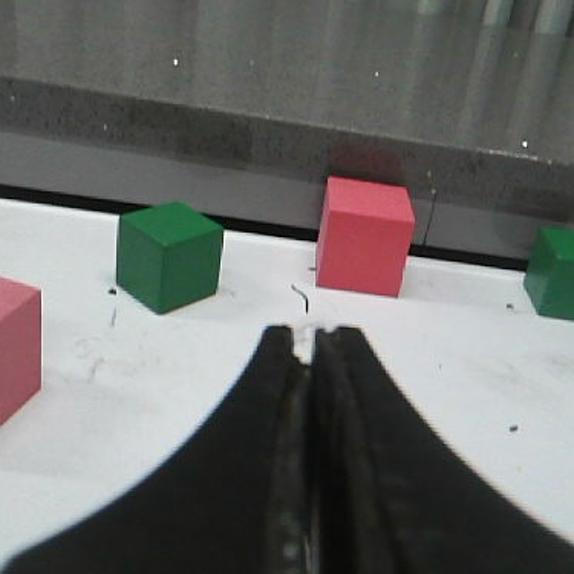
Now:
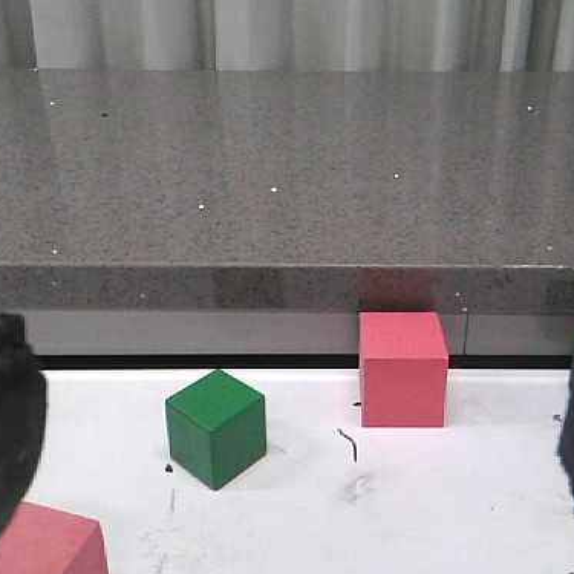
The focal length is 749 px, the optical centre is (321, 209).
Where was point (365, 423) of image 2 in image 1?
[319, 282]
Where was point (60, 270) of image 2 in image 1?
[20, 84]
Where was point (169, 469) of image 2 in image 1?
[113, 292]
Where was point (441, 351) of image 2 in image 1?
[408, 216]
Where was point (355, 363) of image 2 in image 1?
[315, 236]
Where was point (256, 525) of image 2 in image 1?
[199, 347]
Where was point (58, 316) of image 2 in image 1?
[10, 137]
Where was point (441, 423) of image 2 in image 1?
[396, 293]
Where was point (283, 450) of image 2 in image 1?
[234, 294]
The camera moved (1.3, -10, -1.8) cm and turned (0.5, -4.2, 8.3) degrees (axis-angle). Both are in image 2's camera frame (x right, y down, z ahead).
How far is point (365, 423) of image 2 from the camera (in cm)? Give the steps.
In image 1: (319, 282)
Lens distortion: small
Corrected for the turn = (319, 282) rotated by (-0.5, 4.2, -8.3) degrees = (385, 284)
Disparity in y = 284 − 423 = -139 px
Pixels from centre = 284 − 209 = 75 px
Depth = (focal length × move down − pixels from centre × move ahead) / disparity = (749 × (-10) − 75 × (-1.8)) / (-139) = (-7490 − (-135)) / (-139) = -7355 / (-139) = 52.9 cm
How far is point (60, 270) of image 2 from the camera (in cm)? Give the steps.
In image 1: (20, 84)
Lens distortion: small
Corrected for the turn = (20, 84) rotated by (-0.5, 4.2, -8.3) degrees = (68, 134)
Disparity in y = 134 − 270 = -136 px
Pixels from centre = 134 − 209 = -75 px
Depth = (focal length × move down − pixels from centre × move ahead) / disparity = (749 × (-10) − (-75) × (-1.8)) / (-136) = (-7490 − 135) / (-136) = -7625 / (-136) = 56.1 cm
